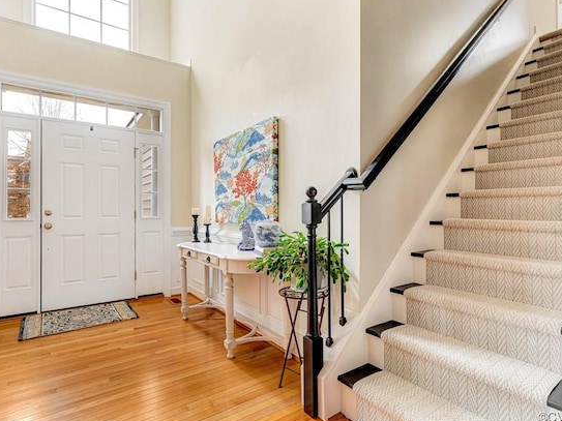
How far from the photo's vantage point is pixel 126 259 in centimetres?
378

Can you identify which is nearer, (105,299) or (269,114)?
(269,114)

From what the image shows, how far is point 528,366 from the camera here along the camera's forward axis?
4.52 ft

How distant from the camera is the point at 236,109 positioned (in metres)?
3.17

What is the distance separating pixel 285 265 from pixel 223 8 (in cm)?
285

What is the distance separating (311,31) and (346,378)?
7.09 ft

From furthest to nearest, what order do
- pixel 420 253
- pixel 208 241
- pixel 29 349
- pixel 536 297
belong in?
pixel 208 241 > pixel 29 349 > pixel 420 253 > pixel 536 297

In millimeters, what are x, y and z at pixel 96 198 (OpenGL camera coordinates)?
(-2057, 139, -3592)

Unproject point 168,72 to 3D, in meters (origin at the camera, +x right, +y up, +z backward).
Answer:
(-1.41, 1.72, -4.04)

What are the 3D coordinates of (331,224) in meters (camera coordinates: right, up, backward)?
(0.32, -0.09, -2.07)

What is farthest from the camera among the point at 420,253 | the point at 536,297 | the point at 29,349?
the point at 29,349

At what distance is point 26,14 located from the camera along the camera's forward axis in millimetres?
3858

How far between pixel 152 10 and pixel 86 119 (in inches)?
85.3

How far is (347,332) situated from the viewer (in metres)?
1.81

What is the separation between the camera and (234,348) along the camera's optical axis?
7.84 feet

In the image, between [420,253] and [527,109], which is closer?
[420,253]

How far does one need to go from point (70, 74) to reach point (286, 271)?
131 inches

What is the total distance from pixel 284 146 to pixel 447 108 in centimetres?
121

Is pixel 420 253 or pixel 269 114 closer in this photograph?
pixel 420 253

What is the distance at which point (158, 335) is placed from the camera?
2755 mm

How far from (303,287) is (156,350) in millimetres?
1403

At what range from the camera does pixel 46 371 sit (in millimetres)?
2137

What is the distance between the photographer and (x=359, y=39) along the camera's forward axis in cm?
189
